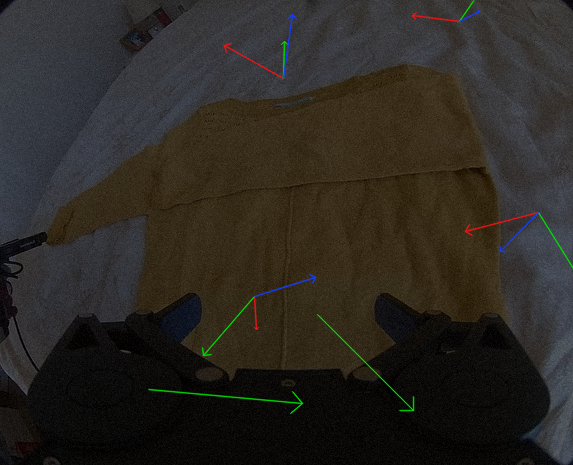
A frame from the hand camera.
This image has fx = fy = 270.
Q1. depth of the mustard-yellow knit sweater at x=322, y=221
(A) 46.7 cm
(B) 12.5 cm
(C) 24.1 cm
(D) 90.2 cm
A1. C

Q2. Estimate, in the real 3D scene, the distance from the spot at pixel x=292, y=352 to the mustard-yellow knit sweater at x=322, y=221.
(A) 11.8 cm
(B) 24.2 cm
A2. A

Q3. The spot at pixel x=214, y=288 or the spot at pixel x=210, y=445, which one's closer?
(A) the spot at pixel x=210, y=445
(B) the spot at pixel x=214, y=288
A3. A

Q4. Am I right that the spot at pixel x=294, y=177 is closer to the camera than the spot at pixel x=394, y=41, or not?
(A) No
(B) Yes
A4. B

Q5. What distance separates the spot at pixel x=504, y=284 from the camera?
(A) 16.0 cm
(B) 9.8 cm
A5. A

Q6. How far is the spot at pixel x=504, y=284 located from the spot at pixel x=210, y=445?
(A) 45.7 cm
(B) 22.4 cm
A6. B

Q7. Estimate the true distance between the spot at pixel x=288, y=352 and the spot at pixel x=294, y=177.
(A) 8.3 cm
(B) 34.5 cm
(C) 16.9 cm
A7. C

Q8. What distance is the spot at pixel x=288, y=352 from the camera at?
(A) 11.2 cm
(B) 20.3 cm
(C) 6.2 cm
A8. B

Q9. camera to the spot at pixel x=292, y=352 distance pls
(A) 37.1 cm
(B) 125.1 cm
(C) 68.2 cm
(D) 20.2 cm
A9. D

